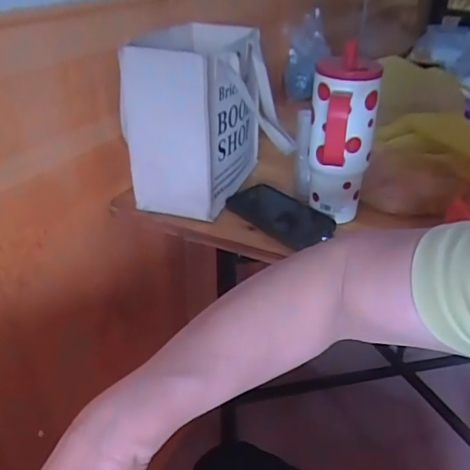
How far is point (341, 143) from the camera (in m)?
0.609
